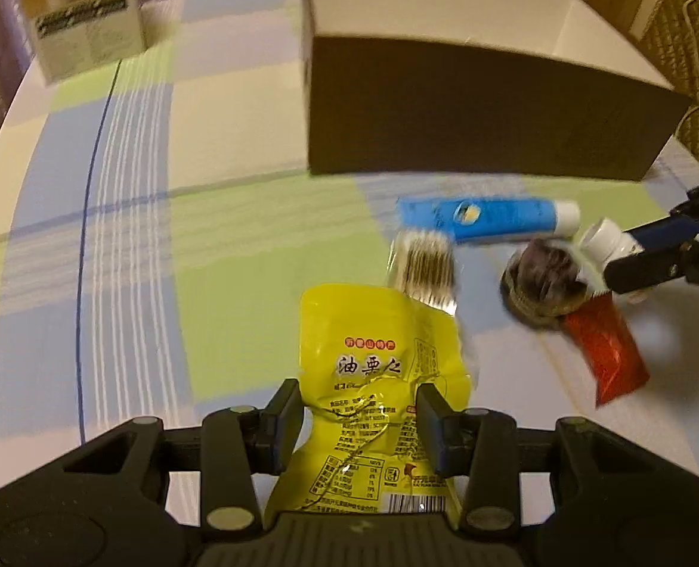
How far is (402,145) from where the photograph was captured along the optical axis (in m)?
0.325

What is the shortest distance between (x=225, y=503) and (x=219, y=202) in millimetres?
282

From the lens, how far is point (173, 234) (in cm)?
29.8

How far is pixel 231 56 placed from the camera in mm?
439

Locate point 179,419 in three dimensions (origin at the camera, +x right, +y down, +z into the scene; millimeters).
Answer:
(-94, 75, 224)

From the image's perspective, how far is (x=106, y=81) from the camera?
406 mm

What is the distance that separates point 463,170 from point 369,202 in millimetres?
90

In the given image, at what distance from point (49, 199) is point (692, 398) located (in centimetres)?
53.0

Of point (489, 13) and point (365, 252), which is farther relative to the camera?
point (489, 13)

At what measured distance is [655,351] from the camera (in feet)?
0.882

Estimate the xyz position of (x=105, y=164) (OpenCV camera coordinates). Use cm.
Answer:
(-21.1, -10.3, 33.4)

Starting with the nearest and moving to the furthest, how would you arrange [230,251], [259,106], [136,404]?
1. [136,404]
2. [230,251]
3. [259,106]

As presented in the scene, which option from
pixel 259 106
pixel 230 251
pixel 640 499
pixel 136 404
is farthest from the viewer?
pixel 259 106

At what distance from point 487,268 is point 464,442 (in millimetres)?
221

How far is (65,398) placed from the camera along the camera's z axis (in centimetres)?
22.2

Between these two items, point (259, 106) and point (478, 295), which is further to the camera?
point (259, 106)

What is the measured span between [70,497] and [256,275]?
0.761 ft

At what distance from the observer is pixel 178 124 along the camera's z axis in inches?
14.49

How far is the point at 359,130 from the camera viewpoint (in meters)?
0.308

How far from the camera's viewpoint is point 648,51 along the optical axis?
13.05 inches

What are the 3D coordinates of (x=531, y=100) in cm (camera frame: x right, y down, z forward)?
(13.6, -13.7, 29.4)

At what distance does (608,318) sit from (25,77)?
26.31 inches
